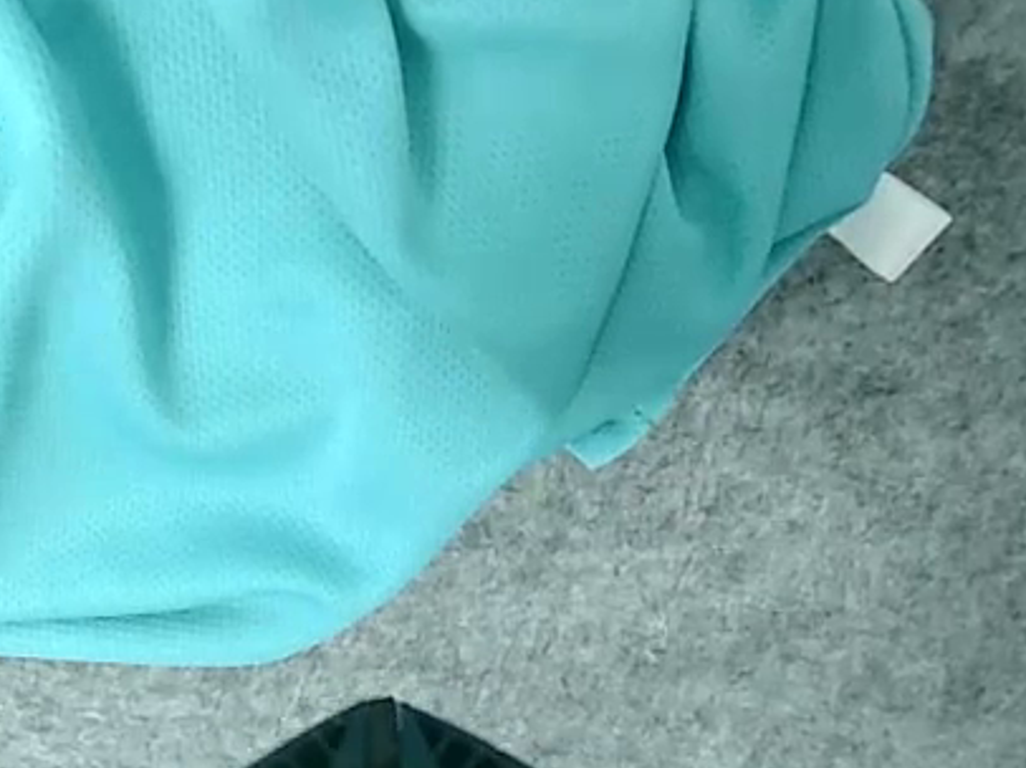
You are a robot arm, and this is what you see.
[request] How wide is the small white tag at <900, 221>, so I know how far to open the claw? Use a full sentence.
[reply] The width across the small white tag at <900, 221> works out to 13 mm.
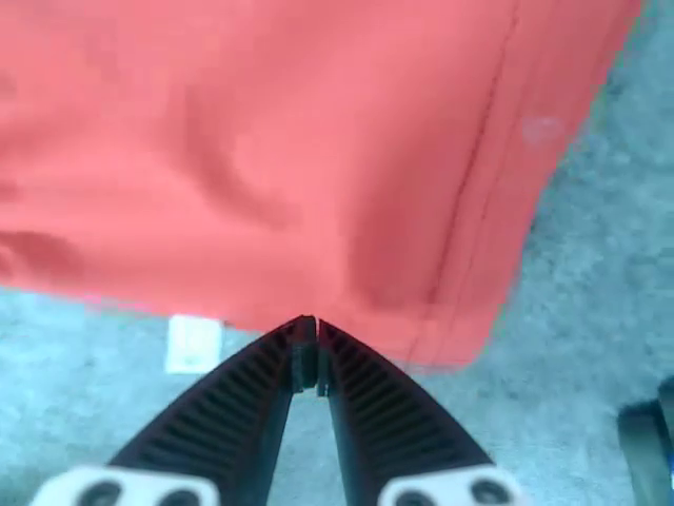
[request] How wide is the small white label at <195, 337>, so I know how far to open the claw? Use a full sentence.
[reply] The width across the small white label at <195, 337> works out to 20 mm.
